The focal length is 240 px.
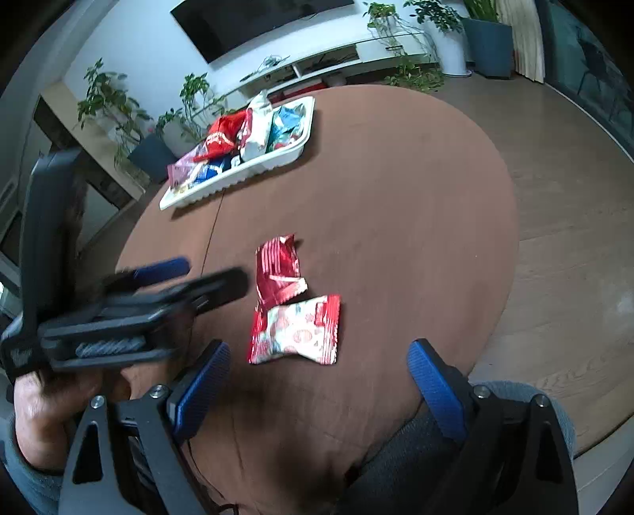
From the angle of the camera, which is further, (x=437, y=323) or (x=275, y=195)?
(x=275, y=195)

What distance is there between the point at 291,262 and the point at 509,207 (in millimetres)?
168

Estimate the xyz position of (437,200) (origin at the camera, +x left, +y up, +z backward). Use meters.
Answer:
(-0.088, 0.054, -0.158)

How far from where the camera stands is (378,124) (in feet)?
0.791

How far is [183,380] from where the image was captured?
74mm

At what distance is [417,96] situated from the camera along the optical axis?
0.828ft

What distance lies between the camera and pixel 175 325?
84mm

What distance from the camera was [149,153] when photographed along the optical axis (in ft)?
5.442

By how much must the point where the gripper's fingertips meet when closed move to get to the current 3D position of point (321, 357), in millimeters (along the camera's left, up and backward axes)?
(-1, -11, -4)

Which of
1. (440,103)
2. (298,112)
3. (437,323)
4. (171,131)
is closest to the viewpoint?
(437,323)

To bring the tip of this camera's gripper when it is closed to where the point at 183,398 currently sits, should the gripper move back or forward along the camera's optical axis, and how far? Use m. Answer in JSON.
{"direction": "back", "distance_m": 0.064}

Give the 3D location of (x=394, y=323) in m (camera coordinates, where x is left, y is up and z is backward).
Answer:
(-0.043, -0.028, -0.129)

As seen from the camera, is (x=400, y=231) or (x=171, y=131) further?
(x=171, y=131)

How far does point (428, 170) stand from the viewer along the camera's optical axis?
0.176m

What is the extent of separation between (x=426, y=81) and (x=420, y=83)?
0.056 metres

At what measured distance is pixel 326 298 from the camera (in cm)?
14.8

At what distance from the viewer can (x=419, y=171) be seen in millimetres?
180

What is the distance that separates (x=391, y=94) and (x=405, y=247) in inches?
11.36

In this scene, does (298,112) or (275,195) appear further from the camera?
(298,112)

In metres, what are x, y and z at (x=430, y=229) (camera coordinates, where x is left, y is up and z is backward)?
(-0.075, 0.030, -0.150)

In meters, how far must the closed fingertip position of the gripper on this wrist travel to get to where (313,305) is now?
0.026

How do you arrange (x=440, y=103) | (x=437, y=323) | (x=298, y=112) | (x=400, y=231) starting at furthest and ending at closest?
(x=298, y=112), (x=440, y=103), (x=400, y=231), (x=437, y=323)

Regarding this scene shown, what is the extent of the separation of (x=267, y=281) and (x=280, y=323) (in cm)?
3.4

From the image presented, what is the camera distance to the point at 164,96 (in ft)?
4.554

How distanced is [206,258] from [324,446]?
0.657 feet

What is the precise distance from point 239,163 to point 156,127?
7.006 feet

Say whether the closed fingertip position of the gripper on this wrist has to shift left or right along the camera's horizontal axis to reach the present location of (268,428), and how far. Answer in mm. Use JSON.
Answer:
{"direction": "left", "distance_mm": 31}
